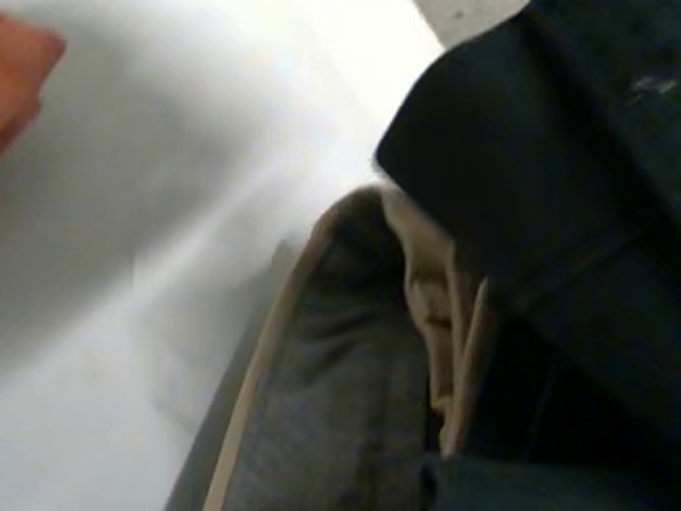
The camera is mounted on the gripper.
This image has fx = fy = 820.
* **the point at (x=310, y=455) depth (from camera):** 18.3 cm
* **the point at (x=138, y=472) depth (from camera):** 18.3 cm
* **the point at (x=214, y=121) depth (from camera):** 26.5 cm
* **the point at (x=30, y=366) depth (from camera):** 17.1 cm
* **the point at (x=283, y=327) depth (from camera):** 20.8 cm
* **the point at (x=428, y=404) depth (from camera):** 20.1 cm
